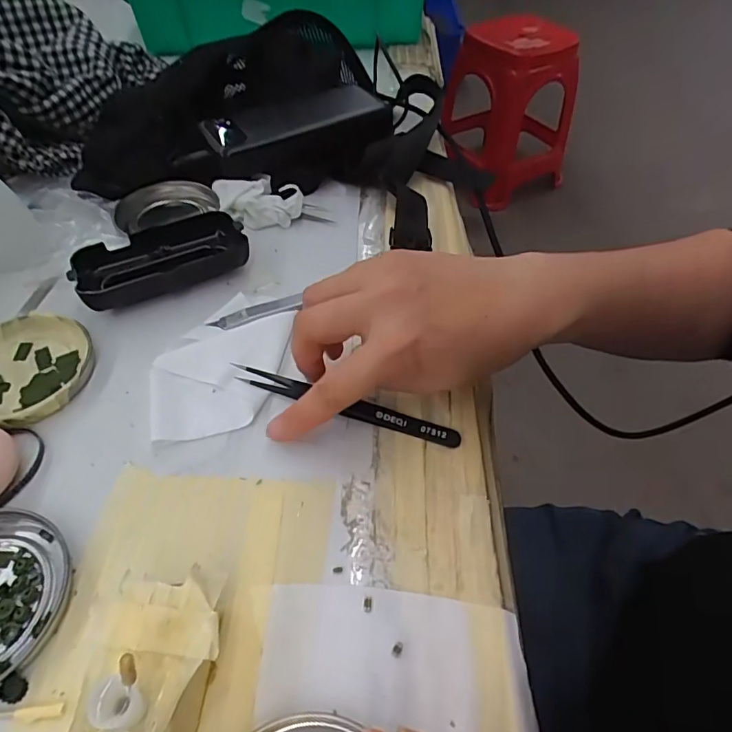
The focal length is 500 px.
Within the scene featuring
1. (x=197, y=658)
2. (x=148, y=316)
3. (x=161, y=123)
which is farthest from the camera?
(x=161, y=123)

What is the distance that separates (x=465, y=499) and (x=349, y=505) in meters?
0.058

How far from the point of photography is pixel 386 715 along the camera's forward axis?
0.636 ft

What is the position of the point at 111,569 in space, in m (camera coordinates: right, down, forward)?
(-0.116, 0.092, 0.229)

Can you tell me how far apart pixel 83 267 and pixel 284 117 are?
0.803 feet

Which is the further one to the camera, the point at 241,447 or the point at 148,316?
the point at 148,316

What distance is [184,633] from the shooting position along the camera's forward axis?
0.599 feet

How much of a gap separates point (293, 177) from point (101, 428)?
24.9 cm

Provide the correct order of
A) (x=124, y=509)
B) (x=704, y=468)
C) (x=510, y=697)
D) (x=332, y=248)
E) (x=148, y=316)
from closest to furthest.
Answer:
1. (x=510, y=697)
2. (x=124, y=509)
3. (x=148, y=316)
4. (x=332, y=248)
5. (x=704, y=468)

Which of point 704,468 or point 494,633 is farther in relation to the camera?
point 704,468

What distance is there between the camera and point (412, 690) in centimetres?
19.9

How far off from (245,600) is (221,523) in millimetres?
39

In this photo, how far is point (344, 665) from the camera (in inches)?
8.06

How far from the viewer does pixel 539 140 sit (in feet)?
6.767

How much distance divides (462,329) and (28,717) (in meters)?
0.235

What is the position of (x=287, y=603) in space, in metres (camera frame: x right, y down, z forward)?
(-0.034, 0.103, 0.219)

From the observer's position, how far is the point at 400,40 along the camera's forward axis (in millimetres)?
633

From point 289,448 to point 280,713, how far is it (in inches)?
4.58

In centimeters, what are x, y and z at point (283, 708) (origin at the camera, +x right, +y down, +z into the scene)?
(-3.2, 13.2, 19.5)

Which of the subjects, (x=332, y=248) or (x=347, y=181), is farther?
(x=347, y=181)

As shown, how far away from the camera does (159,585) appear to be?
0.634 ft

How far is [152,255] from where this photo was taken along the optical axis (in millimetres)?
356

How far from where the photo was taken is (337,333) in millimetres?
247
